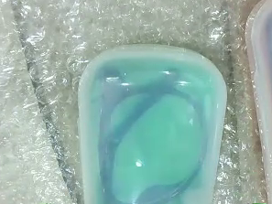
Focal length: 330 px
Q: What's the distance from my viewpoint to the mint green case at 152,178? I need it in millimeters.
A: Around 147 millimeters.
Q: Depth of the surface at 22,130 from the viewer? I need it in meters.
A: Maybe 0.162 meters.
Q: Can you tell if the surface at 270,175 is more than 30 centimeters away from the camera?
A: no
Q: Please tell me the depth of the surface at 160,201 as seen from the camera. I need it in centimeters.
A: About 14.9 centimeters.
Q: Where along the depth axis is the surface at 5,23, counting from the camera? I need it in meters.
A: Roughly 0.145 meters.
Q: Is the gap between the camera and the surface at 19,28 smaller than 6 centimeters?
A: no
